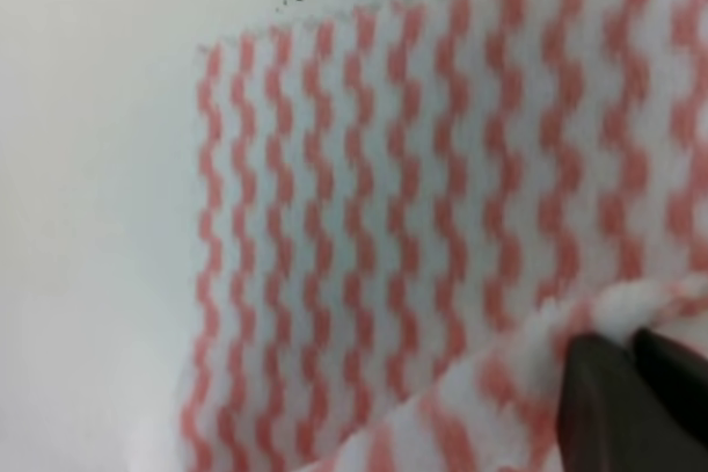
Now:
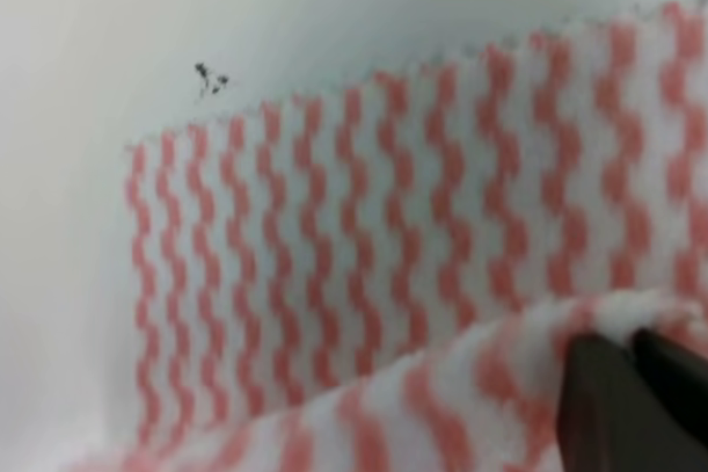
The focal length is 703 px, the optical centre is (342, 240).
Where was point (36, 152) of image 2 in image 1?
[102, 64]
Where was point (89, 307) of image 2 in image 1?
[156, 224]
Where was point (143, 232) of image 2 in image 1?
[218, 145]
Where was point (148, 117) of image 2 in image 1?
[226, 26]
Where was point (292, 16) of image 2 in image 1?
out of view
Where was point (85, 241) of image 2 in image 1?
[153, 156]
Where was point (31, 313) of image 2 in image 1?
[94, 230]
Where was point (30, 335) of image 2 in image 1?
[92, 253]
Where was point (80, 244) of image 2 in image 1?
[148, 159]
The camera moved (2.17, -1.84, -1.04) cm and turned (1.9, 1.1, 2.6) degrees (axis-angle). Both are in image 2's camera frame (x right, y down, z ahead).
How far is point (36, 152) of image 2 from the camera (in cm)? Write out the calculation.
In image 1: (102, 64)
Lens distortion: small
Without the rotation = (102, 64) rotated by (-1.9, -1.1, -2.6) degrees = (81, 99)
Disparity in y = 99 − 152 = -53 px
Pixels from centre = 99 − 240 = -141 px
Depth = (focal length × move down − pixels from centre × move ahead) / disparity = (703 × (-1.84) − (-141) × (-1.04)) / (-53) = (-1293.52 − 146.64) / (-53) = -1440.16 / (-53) = 27.2 cm
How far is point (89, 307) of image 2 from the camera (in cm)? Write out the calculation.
In image 1: (156, 224)
Lens distortion: small
Without the rotation = (156, 224) rotated by (-1.9, -1.1, -2.6) degrees = (141, 256)
Disparity in x = 141 − 89 = 52 px
Pixels from centre = 141 − 342 = -201 px
Depth = (focal length × move right − pixels from centre × move ahead) / disparity = (703 × 2.17 − (-201) × (-1.04)) / 52 = (1525.51 − 209.04) / 52 = 1316.47 / 52 = 25.3 cm
